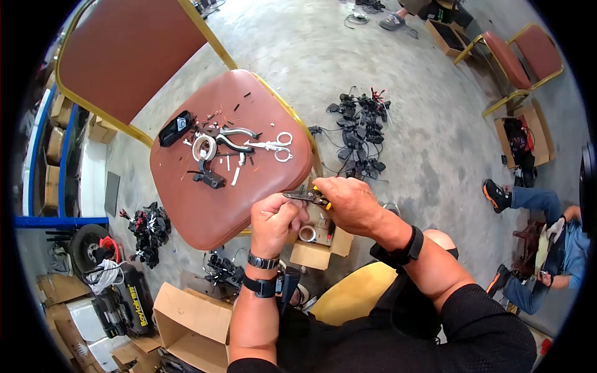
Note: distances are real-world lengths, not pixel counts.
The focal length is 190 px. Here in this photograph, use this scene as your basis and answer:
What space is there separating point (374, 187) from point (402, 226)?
0.515 m

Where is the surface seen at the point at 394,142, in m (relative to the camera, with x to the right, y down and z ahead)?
(0.421, -0.221, 0.799)

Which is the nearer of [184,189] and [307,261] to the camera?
[184,189]

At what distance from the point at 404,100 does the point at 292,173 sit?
0.815 metres

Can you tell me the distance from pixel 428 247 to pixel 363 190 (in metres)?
0.157

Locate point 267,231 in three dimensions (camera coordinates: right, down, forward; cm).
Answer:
(-5.5, 6.4, 28.2)

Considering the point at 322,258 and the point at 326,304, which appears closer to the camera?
the point at 326,304

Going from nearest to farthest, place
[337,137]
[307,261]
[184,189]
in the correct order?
[184,189], [307,261], [337,137]

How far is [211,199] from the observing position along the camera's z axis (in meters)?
0.370

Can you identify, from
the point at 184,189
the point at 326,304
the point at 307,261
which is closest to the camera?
the point at 184,189

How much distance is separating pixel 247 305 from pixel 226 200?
21.2 cm

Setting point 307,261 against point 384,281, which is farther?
point 307,261

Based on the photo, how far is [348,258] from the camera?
0.766m

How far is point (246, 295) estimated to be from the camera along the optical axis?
0.948 ft

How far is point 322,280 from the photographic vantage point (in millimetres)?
748

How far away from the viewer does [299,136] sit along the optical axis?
37.6 cm

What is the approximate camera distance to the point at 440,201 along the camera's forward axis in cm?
75.6

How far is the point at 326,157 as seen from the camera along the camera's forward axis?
83.0cm

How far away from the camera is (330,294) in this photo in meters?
0.525

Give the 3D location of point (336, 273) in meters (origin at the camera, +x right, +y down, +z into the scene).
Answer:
(0.142, 0.358, 0.751)

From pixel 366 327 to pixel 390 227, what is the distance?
12.24 inches

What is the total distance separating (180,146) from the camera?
0.402 meters

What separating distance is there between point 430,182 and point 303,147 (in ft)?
2.414
